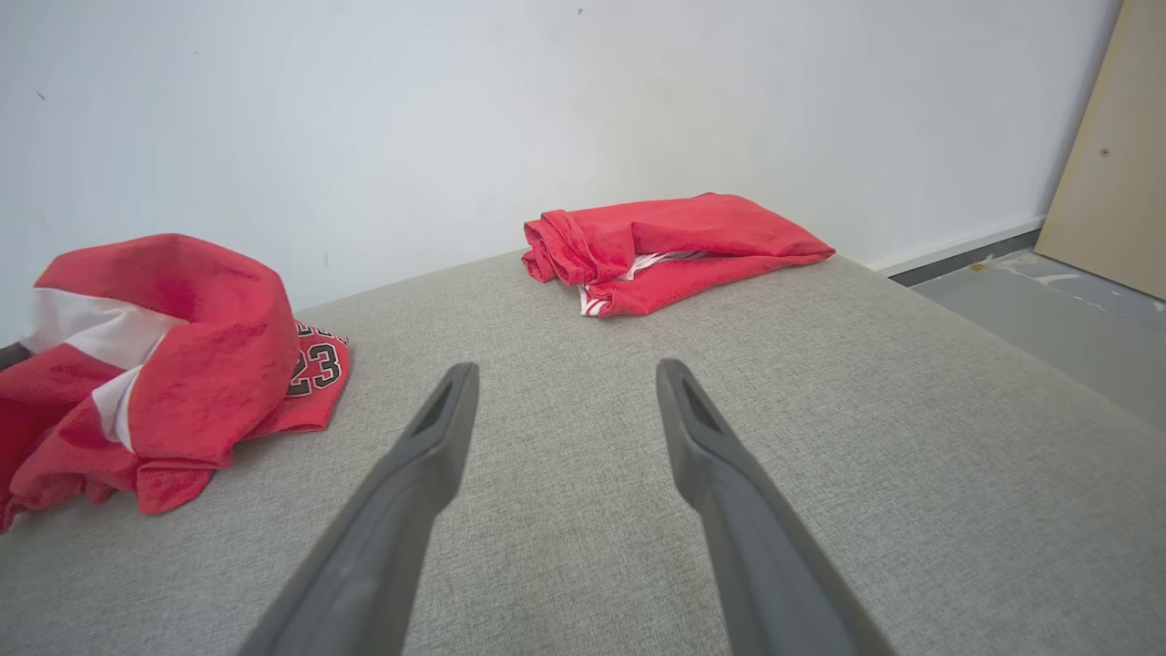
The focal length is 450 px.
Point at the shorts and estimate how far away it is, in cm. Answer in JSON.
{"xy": [164, 364], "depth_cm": 21.8}
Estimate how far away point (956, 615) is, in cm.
14.4
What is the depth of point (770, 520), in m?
0.07
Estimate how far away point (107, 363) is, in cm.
21.8
